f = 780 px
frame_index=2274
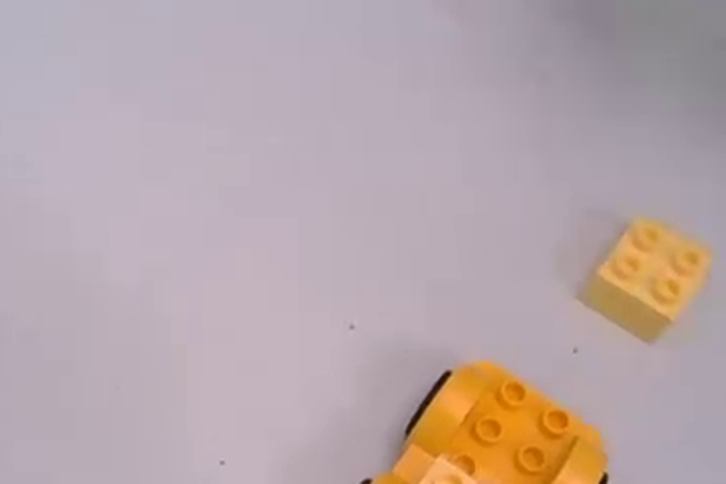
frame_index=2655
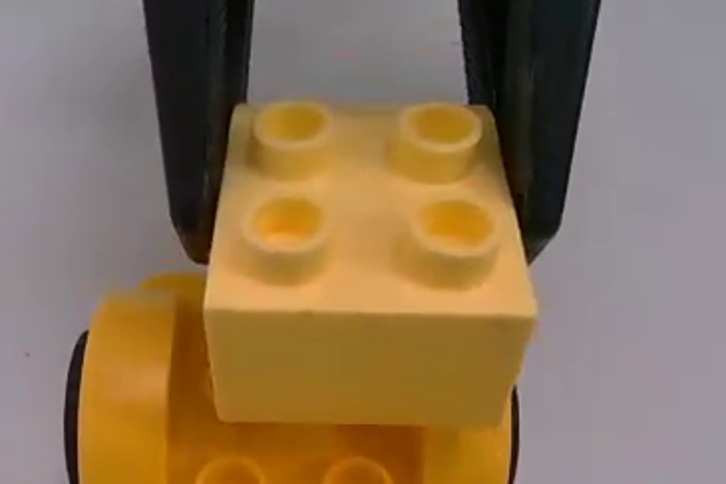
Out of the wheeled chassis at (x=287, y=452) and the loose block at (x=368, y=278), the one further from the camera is the wheeled chassis.
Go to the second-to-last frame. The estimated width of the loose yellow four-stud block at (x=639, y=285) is 33 millimeters.
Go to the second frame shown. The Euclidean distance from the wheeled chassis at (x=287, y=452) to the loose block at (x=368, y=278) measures 35 millimeters.
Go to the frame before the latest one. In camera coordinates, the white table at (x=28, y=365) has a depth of 281 millimeters.
